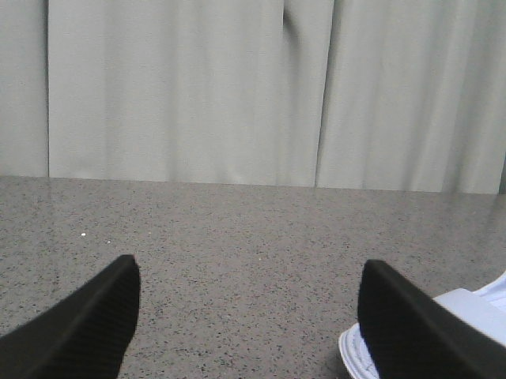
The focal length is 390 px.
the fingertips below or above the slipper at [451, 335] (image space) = above
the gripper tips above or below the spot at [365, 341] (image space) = above
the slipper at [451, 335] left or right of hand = right
